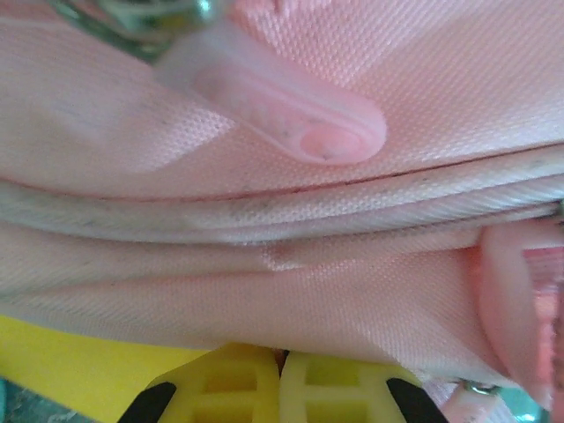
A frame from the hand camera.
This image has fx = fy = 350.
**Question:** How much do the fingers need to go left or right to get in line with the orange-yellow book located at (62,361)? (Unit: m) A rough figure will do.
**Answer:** left: 0.07

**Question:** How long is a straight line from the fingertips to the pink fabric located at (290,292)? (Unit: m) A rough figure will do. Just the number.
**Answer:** 0.03

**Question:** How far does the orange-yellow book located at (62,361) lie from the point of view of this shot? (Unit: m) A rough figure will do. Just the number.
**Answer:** 0.11

